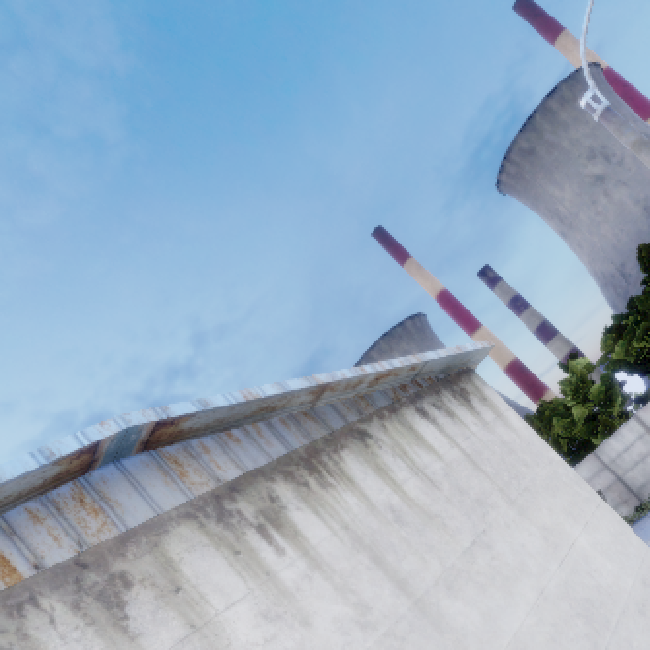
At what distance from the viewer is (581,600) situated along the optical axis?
912 centimetres

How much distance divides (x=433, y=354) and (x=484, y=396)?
1877 millimetres

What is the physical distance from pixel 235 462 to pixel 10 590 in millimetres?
2961

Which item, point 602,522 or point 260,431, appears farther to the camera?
point 602,522

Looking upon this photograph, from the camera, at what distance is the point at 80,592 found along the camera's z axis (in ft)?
19.7

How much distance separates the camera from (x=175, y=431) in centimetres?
776

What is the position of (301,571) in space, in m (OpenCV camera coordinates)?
(-0.28, 3.01, 7.26)

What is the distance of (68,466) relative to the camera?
21.9 feet

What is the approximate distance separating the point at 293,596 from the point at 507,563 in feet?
12.8

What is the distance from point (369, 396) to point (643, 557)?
6.47 metres

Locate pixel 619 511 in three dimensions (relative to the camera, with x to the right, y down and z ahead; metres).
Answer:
(14.50, 9.12, 27.57)

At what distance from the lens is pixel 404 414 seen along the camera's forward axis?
1081cm

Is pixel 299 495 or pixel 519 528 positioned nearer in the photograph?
pixel 299 495

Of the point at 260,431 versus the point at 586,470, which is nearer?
the point at 260,431

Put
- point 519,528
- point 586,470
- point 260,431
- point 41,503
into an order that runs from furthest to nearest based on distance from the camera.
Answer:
point 586,470, point 519,528, point 260,431, point 41,503

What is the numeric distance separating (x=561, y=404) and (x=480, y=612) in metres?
27.2

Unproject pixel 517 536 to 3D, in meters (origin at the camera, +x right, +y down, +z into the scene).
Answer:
(3.23, 3.57, 9.64)

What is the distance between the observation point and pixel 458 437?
11070mm

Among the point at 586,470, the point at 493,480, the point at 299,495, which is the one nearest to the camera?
the point at 299,495

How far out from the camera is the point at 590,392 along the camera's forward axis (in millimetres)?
30172

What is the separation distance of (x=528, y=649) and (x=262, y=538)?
4134mm

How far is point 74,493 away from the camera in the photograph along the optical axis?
6.85 m

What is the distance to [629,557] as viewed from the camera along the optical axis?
1074 cm
